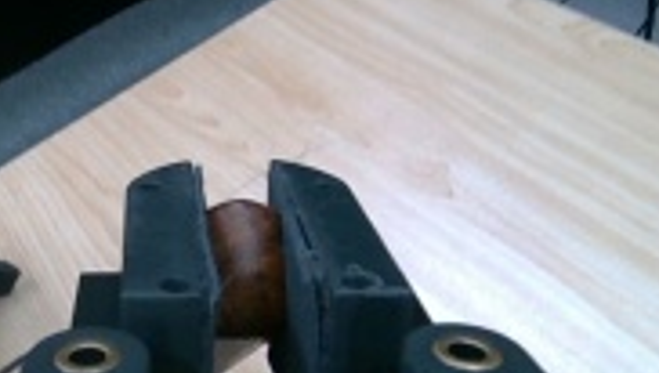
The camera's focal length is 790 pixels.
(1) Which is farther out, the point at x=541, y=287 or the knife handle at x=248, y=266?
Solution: The point at x=541, y=287.
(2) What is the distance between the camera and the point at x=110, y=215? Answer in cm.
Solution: ~51.3cm.
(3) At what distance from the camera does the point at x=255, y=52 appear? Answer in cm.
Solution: ~61.2cm.
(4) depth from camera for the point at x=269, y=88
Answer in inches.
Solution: ~22.9in.
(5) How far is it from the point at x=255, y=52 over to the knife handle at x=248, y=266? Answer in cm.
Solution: ~53.2cm.
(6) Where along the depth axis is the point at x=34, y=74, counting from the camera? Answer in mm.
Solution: ~1574mm.
